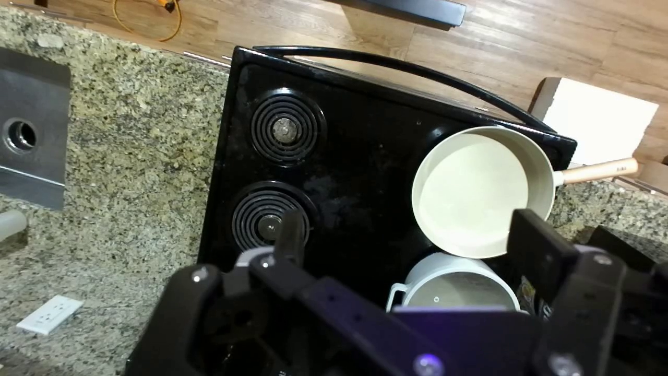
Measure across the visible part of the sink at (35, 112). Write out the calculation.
Physical size ≈ 35.6 cm
Edge pixels: (35, 57), (35, 203)
Apparent size = 203 - 57 = 146 px
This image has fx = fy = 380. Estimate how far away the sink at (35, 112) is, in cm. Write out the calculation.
Depth = focal length · physical size / apparent size = 380 · 35.6 / 146 = 92.7 cm
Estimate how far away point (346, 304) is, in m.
0.090
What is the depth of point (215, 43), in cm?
164.5
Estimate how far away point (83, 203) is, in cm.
95.4
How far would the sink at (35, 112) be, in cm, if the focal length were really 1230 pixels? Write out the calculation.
Depth = focal length · physical size / apparent size = 1230 · 35.6 / 146 = 299.9 cm
